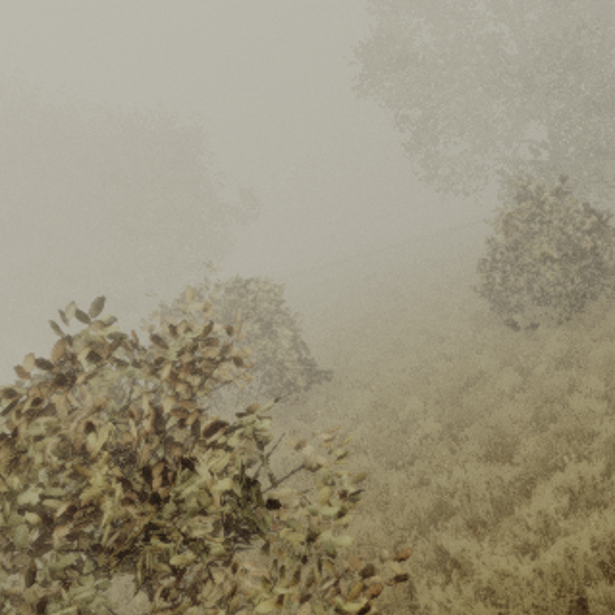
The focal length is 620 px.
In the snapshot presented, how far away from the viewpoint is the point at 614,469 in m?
7.19

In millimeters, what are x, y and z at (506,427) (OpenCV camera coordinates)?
(2911, 1674, 8971)

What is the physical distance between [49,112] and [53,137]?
9.72ft

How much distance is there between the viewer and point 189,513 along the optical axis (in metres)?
4.51

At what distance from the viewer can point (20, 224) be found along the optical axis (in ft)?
110

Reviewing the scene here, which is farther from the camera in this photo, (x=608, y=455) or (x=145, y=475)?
(x=608, y=455)

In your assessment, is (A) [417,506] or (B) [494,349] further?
(B) [494,349]

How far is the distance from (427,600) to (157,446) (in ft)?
9.46

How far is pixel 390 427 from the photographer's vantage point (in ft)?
36.0

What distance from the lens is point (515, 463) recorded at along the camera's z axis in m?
8.22

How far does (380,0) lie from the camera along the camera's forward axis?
2536cm

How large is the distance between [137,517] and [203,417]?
2.46m

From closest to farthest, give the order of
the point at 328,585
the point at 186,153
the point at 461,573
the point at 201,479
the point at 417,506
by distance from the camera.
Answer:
the point at 201,479 → the point at 328,585 → the point at 461,573 → the point at 417,506 → the point at 186,153

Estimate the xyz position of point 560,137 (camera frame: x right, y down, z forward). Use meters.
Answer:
(9.79, -6.59, 22.19)

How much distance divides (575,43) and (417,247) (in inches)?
850

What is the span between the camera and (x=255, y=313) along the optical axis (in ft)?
44.3

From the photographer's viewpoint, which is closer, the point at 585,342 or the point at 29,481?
the point at 29,481

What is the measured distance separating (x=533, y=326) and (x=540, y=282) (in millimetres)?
1080

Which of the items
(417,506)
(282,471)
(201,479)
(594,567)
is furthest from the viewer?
(282,471)

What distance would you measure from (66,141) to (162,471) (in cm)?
3252

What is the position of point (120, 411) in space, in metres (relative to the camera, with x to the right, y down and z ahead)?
(-1.67, 0.89, 6.11)

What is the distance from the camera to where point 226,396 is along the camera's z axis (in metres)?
17.7
